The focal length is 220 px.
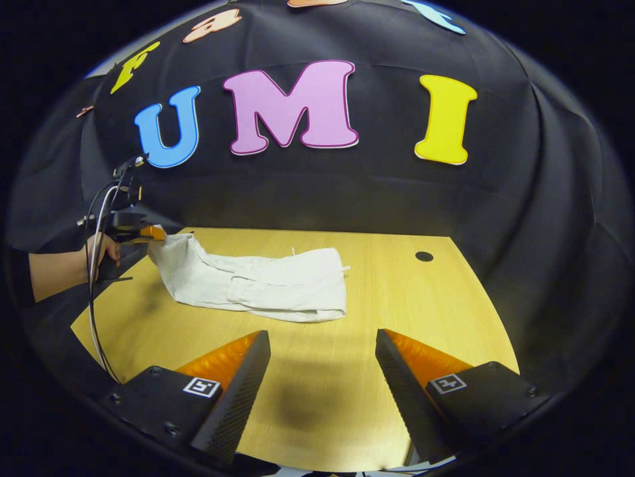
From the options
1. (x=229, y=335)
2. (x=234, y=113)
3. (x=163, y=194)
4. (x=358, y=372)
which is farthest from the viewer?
(x=163, y=194)

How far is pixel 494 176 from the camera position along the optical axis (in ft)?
1.488

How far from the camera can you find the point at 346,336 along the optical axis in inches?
14.17

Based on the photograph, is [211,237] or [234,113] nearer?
[234,113]

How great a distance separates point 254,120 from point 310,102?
0.541 ft

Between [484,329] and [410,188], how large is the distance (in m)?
0.469

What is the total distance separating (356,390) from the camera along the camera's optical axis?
251 millimetres

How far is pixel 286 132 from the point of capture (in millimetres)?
507

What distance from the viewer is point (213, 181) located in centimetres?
63.8

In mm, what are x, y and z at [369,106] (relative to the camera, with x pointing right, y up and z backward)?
(129, 378, -428)

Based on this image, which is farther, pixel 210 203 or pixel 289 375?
pixel 210 203

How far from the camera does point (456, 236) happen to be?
0.620 metres

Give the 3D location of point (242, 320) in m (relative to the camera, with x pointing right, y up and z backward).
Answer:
(-0.163, -0.199, -0.406)

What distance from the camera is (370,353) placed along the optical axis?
31.8cm

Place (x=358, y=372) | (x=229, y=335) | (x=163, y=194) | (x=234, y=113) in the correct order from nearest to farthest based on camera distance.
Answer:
(x=358, y=372)
(x=229, y=335)
(x=234, y=113)
(x=163, y=194)

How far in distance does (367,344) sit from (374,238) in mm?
417

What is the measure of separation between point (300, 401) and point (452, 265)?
0.537 metres

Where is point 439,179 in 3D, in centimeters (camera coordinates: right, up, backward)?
(35.1, 19.6, -51.7)

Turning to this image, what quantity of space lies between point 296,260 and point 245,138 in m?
0.423

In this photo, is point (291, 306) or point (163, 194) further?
point (163, 194)

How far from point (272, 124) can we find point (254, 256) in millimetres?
429

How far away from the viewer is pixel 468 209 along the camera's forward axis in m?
0.552

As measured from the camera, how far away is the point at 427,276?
0.490m
